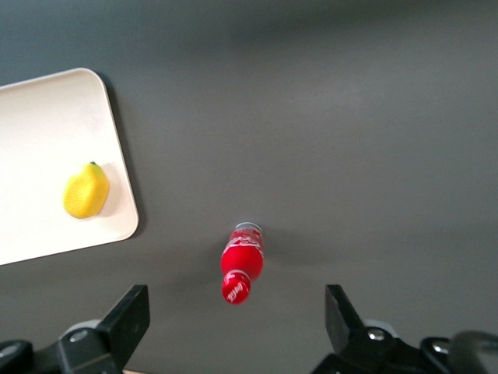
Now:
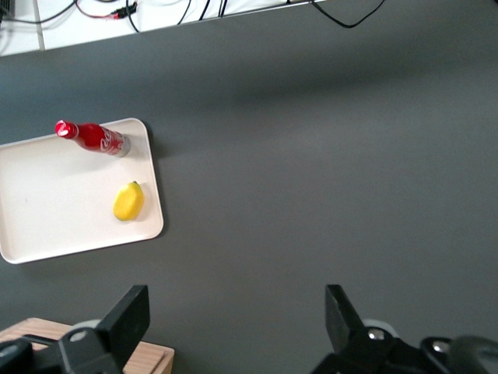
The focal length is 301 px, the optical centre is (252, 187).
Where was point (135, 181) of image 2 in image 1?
[92, 162]
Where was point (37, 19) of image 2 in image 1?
out of view
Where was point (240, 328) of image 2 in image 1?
[249, 351]
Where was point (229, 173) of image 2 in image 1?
[229, 146]
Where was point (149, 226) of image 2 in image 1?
[120, 222]
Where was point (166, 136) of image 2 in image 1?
[135, 94]
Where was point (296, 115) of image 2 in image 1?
[324, 59]
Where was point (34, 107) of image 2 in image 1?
out of view
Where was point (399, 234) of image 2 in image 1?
[463, 226]
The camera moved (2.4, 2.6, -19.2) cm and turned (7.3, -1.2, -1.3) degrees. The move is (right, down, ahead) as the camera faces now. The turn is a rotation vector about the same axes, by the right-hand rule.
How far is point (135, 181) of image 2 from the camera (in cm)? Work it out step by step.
Match in image 1: (92, 162)
Lens distortion: small
Without the rotation = (92, 162) rotated by (-7.3, 1.2, 1.3) degrees = (101, 197)
Shift in x = 101 − 135 = -34 px
Pixels from centre = 101 − 252 = -151 px
Depth = (focal length × move right − pixels from centre × move ahead) ÷ shift = (301 × 2.4 − (-151) × (-19.2)) ÷ (-34) = (722.4 − 2899.2) ÷ (-34) = -2176.8 ÷ (-34) = 64.0 cm
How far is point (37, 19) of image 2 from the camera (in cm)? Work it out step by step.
Match in image 1: out of view, so can't triangulate
Estimated depth ≈ 68.0 cm
